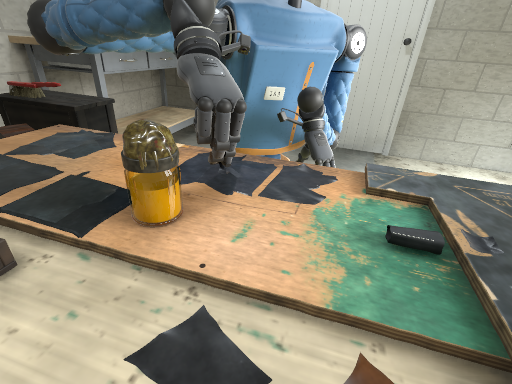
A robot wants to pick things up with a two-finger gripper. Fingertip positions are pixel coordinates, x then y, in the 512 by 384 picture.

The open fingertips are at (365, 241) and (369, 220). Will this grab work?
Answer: No

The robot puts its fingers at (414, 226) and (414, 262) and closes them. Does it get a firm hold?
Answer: Yes

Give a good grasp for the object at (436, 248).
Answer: [[413, 263], [415, 226]]

